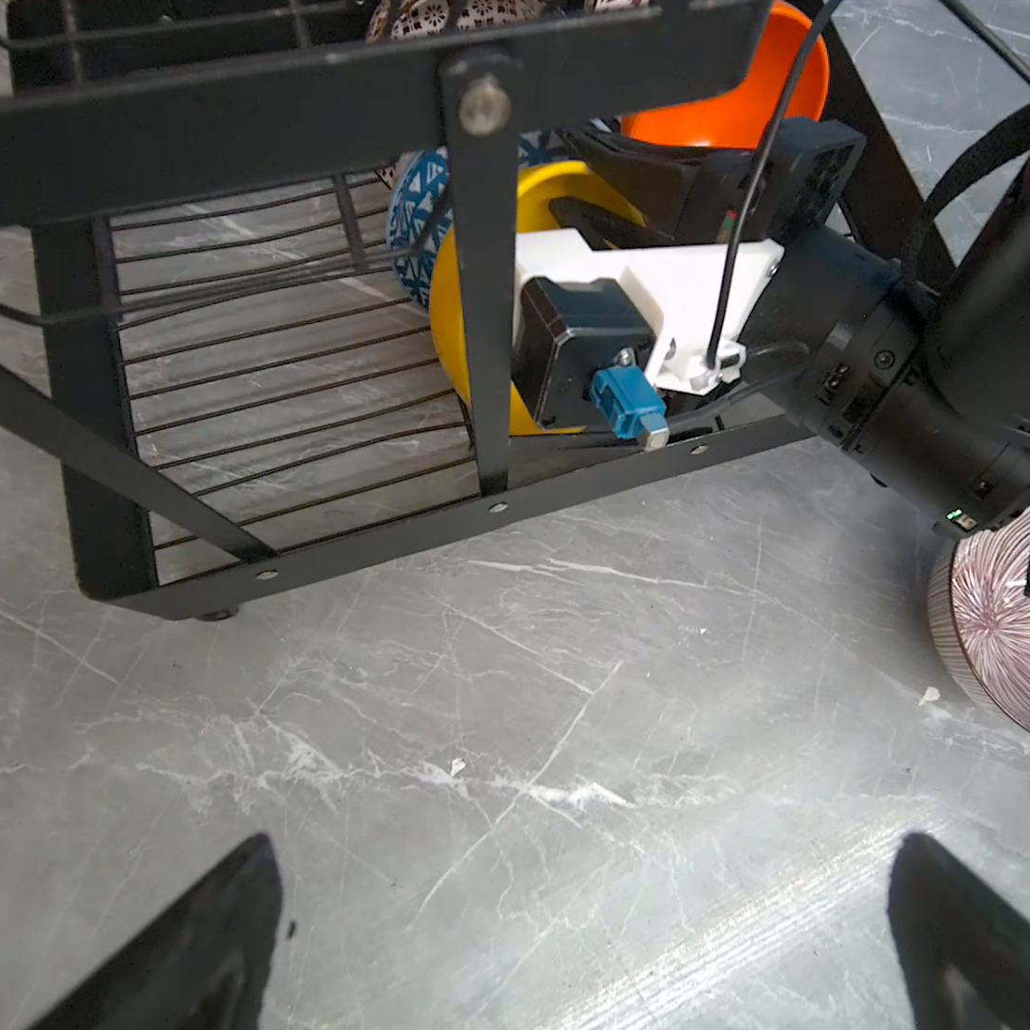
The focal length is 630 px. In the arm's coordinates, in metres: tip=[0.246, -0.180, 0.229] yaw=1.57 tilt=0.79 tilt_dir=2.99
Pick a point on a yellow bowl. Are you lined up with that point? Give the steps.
Yellow bowl: pixel (565, 180)
Spot straight below the gripper: (527, 773)
Gap right in the picture ≈ 0.003 m
Gap up in the picture ≈ 0.209 m
Picture right, in the arm's axes = (cos(yaw), sin(yaw)) = (cos(1.57), sin(1.57)) = (0.001, 1.000)
Picture up, in the arm's axes = (-sin(yaw), cos(yaw)) = (-1.000, 0.001)
Move = gap right × picture right + gap up × picture up = 0.003 × (0.001, 1.000) + 0.209 × (-1.000, 0.001) = (-0.209, 0.003) m
New position = tip + move = (0.246, -0.180) + (-0.209, 0.003) = (0.037, -0.177) m
Length of the move = √((-0.209)² + 0.003²) = 0.209 m
Lined up (within 0.02 m)? 0.209 ≥ 0.02, so no
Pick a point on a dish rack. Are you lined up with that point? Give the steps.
Dish rack: pixel (265, 438)
Spot straight below the gripper: (527, 773)
Gap right in the picture ≈ -0.136 m
Gap up in the picture ≈ 0.150 m
Picture right, in the arm's axes = (cos(yaw), sin(yaw)) = (cos(1.57), sin(1.57)) = (0.001, 1.000)
Picture up, in the arm's axes = (-sin(yaw), cos(yaw)) = (-1.000, 0.001)
Move = gap right × picture right + gap up × picture up = -0.136 × (0.001, 1.000) + 0.150 × (-1.000, 0.001) = (-0.150, -0.136) m
New position = tip + move = (0.246, -0.180) + (-0.150, -0.136) = (0.096, -0.316) m
Length of the move = √((-0.150)² + (-0.136)²) = 0.202 m
Lined up (within 0.02 m)? 0.202 ≥ 0.02, so no
